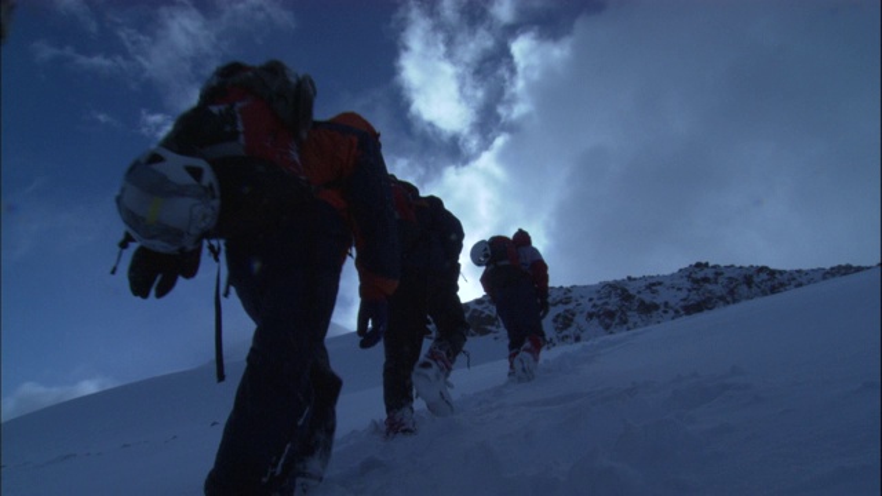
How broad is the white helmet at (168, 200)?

Just about 0.26 m.

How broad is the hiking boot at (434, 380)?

Just about 0.14 m.

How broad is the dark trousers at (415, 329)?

Just about 0.35 m.

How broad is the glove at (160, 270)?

Just about 0.13 m.

